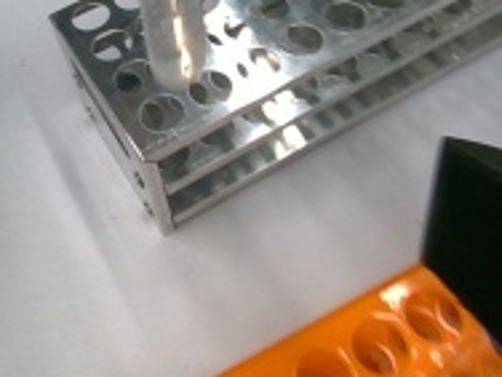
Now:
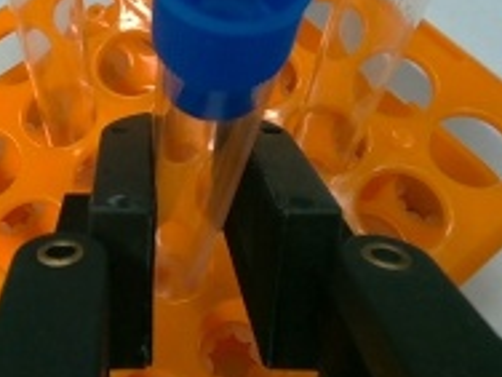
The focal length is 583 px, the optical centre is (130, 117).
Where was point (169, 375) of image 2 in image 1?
out of view
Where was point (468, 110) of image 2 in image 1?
out of view
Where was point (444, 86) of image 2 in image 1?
out of view
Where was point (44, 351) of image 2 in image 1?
on the gripper
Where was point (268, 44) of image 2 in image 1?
on the gripper
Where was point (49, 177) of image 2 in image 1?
out of view
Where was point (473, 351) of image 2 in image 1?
on the gripper
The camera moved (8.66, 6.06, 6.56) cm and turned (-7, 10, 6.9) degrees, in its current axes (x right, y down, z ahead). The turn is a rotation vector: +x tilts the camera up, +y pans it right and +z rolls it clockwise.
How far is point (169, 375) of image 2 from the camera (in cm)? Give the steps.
Same point in image 1: out of view, so can't triangulate
Depth ≈ 11.2 cm
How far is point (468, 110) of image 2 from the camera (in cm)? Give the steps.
Same point in image 1: out of view, so can't triangulate
Depth ≈ 13.2 cm
